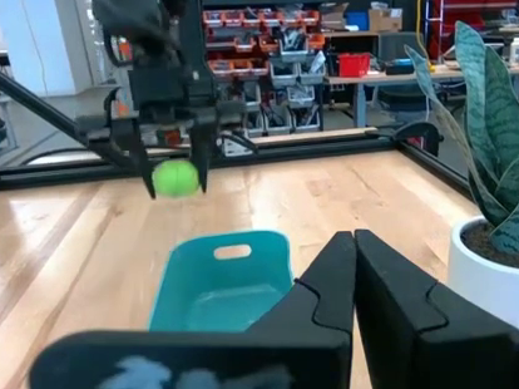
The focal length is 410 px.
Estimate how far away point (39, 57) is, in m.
4.676
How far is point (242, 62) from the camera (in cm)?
225.3
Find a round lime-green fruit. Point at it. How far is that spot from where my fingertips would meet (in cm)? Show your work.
Where the fingertips would meet: at (351, 247), depth ≈ 10.9 cm
Round lime-green fruit: at (174, 173), depth ≈ 42.5 cm
Forward = object depth - fingertip depth = 42.5 - 10.9 = 31.6 cm
Right of the fingertips ≈ -15.5 cm
Down from the fingertips ≈ -2.3 cm
Distance = √(forward² + right² + down²) = √(31.6² + (-15.5)² + (-2.3)²) = 35.3 cm
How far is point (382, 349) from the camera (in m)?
0.075
